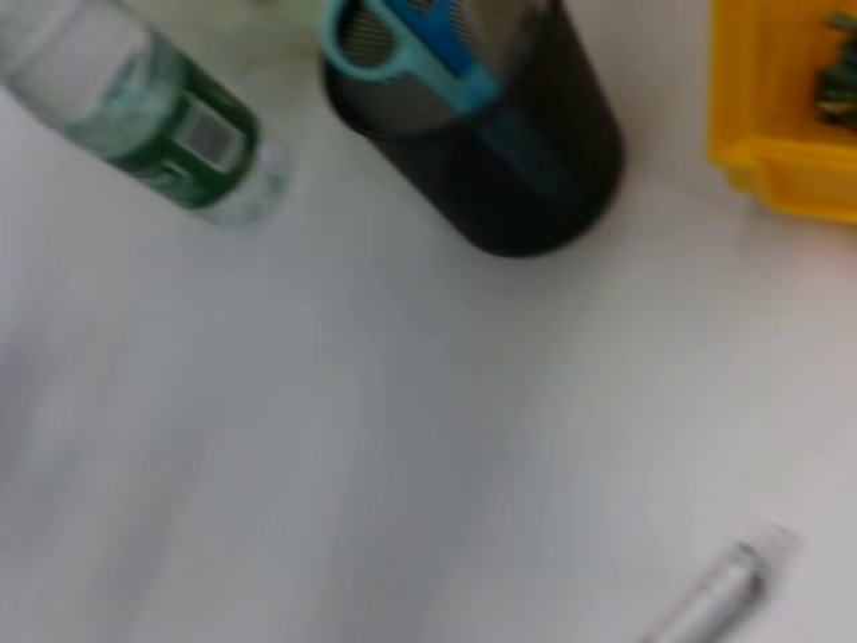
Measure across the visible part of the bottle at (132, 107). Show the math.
Real span ≈ 5.8 cm
Edge pixels: (96, 155), (178, 48)
Span in pixels = sqrt((178 - 96)^2 + (155 - 48)^2) = 135 px
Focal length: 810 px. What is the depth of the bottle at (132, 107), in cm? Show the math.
Depth = focal length * real span / span in pixels = 810 * 5.8 / 135 = 34.8 cm
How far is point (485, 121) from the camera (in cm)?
25.6
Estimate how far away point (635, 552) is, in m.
0.28
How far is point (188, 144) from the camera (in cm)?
35.9
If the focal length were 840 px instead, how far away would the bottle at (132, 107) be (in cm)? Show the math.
Depth = focal length * real span / span in pixels = 840 * 5.8 / 135 = 36.1 cm
